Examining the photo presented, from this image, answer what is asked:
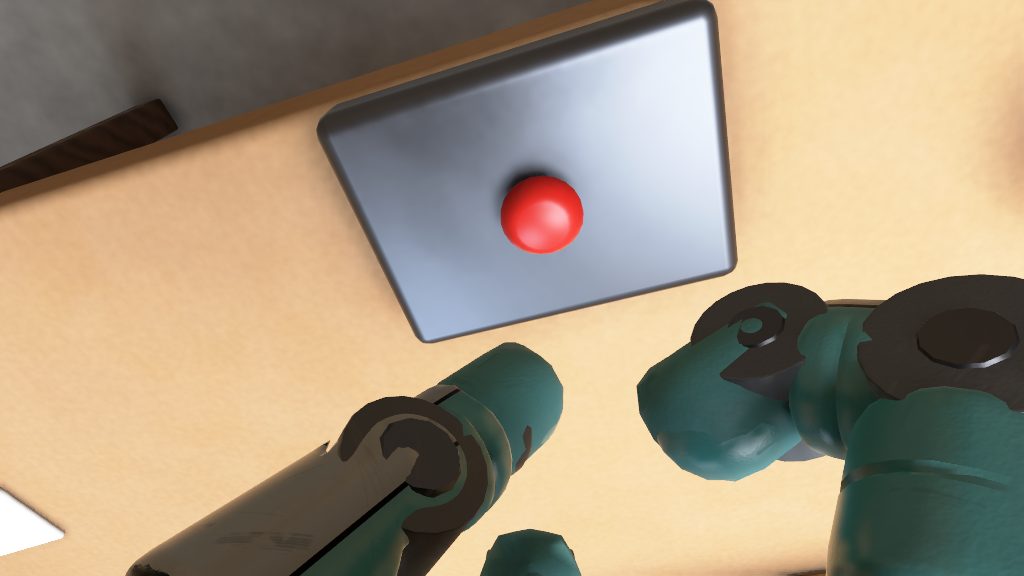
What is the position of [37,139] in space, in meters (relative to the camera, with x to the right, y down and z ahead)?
(-0.908, -0.284, 1.048)

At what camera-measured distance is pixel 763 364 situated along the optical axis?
0.08 metres

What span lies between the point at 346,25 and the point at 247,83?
0.712 ft

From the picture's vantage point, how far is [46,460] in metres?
0.37

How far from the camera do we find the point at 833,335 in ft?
0.25

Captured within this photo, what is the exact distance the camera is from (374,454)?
0.07 m

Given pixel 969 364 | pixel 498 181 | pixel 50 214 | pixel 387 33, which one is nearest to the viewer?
pixel 969 364

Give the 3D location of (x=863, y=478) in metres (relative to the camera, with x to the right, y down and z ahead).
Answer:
(0.041, 0.022, 0.063)

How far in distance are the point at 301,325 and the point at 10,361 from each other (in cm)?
18.0

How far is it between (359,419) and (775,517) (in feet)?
1.35

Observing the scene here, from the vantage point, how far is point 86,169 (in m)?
0.29

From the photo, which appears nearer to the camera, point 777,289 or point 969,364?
point 969,364

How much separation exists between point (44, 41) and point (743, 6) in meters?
1.21

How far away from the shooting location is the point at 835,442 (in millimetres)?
76

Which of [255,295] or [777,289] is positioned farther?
[255,295]

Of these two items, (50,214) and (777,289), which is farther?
(50,214)

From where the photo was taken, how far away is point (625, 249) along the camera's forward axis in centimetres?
24.2

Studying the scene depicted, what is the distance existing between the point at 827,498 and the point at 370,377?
326 millimetres

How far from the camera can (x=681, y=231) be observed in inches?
9.33

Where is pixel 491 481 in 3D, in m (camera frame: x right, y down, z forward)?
(-0.003, 0.031, 0.088)

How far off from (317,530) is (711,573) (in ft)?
1.52

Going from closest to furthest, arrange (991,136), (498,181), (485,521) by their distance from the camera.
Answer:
(498,181) < (991,136) < (485,521)

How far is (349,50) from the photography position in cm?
95.6
